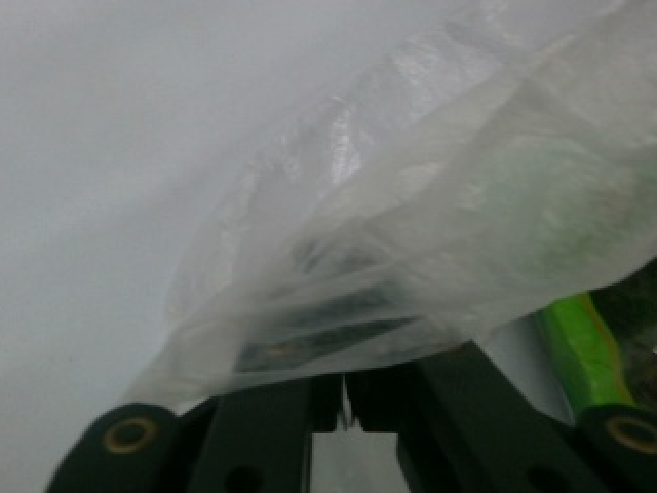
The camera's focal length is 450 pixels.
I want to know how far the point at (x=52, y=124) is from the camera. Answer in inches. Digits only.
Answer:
4.7
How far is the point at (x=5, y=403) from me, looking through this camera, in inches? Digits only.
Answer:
4.0
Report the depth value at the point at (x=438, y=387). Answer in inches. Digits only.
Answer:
2.6
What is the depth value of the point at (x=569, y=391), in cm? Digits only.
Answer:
9.9
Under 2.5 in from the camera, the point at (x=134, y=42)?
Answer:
No
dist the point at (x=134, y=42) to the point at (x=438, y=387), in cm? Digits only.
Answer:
12.8
